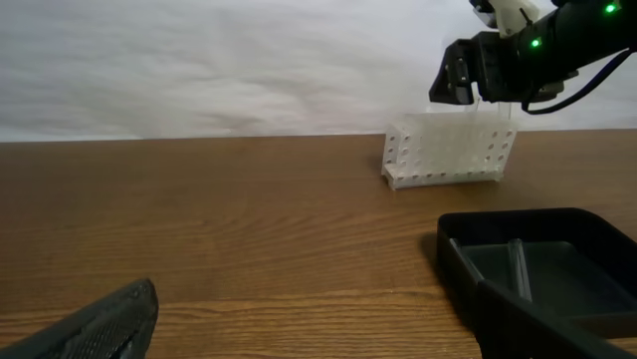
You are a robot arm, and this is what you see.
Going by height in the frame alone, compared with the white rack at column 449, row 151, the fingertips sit lower.
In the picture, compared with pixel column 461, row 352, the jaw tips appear higher.
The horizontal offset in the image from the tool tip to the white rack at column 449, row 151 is 17.3 cm to the right.
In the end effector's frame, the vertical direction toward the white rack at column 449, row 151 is down.
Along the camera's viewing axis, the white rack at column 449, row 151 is 46.0 cm out.
